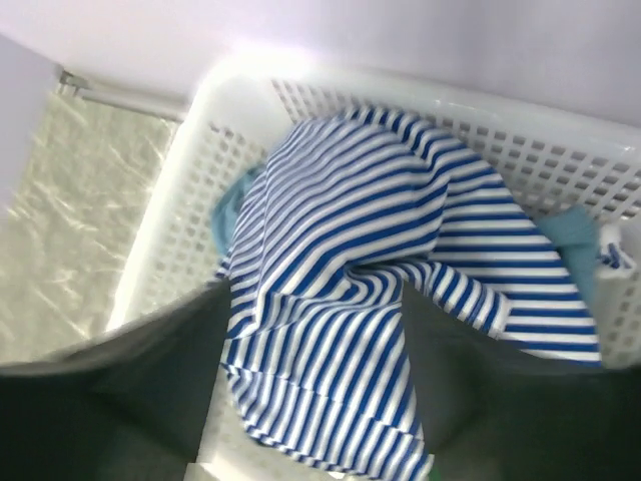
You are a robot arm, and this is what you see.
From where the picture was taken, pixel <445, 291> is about 22cm away.
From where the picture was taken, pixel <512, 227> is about 23cm away.
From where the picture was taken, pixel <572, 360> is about 22cm away.
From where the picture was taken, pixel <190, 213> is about 30cm away.
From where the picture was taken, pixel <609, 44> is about 16cm away.
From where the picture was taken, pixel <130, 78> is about 44cm away.
